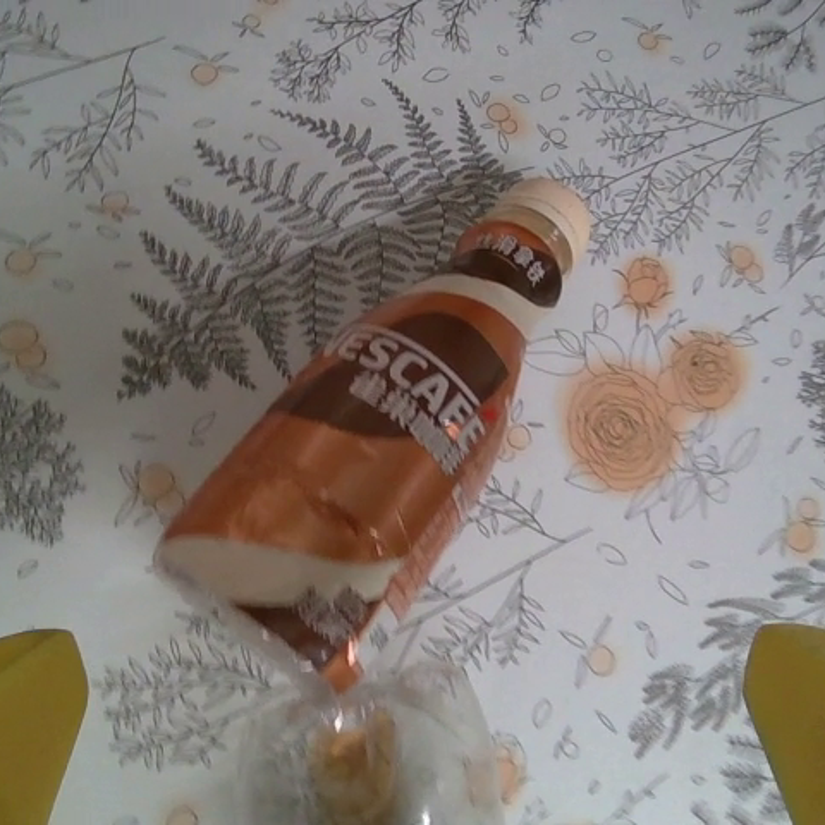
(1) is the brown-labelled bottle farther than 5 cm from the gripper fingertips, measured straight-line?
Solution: yes
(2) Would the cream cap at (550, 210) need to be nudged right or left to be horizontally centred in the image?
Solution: left
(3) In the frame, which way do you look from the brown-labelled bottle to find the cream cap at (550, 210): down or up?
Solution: up
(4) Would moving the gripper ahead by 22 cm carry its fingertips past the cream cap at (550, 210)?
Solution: yes
